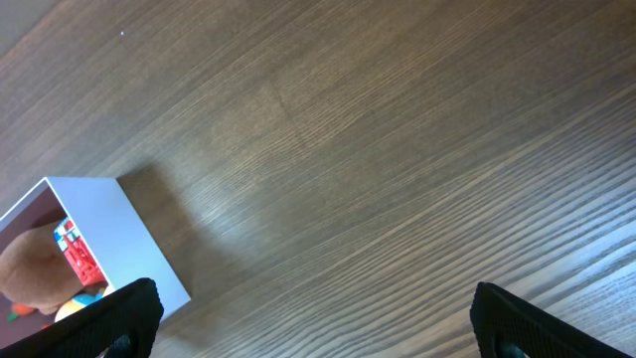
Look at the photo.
In a straight line, how far is the brown plush from the fingertips, in cm? Number only. Answer: 41.3
